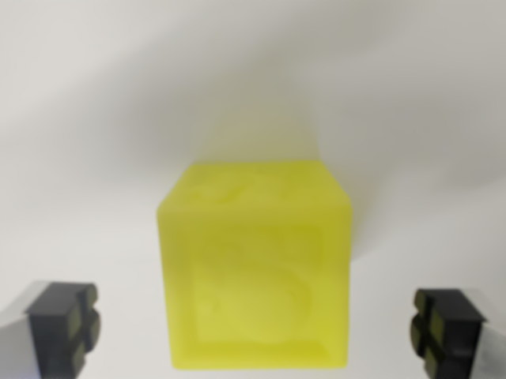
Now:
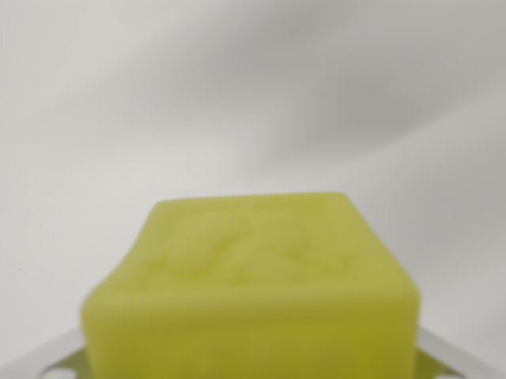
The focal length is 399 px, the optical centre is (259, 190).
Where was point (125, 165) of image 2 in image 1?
[52, 218]
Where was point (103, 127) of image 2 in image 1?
[16, 161]
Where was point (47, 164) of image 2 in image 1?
out of view
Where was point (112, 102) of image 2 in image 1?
[29, 123]
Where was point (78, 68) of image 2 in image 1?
out of view
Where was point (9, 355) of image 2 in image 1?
out of view
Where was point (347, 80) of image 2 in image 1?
[398, 92]
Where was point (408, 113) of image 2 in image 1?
[491, 145]
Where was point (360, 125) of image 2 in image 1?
[415, 162]
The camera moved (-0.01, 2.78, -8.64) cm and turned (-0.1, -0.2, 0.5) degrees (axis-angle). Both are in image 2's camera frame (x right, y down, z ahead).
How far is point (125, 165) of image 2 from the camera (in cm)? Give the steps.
Same point in image 1: (52, 218)
Lens distortion: small
Without the rotation = (52, 218) rotated by (0.1, 0.2, -0.5) degrees = (54, 219)
Parallax in x = 54 − 125 = -71 px
Pixels from centre = 54 − 259 = -205 px
Depth = (focal length × move right − pixels from centre × move ahead) / parallax = (399 × (-0.01) − (-205) × (-8.64)) / (-71) = (-3.99 − 1771.2) / (-71) = -1775.19 / (-71) = 25.0 cm
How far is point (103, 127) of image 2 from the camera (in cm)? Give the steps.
Same point in image 1: (16, 161)
Lens distortion: small
Without the rotation = (16, 161) rotated by (0.1, 0.2, -0.5) degrees = (18, 162)
Parallax in x = 18 − 103 = -85 px
Pixels from centre = 18 − 259 = -241 px
Depth = (focal length × move right − pixels from centre × move ahead) / parallax = (399 × (-0.01) − (-241) × (-8.64)) / (-85) = (-3.99 − 2082.24) / (-85) = -2086.23 / (-85) = 24.5 cm
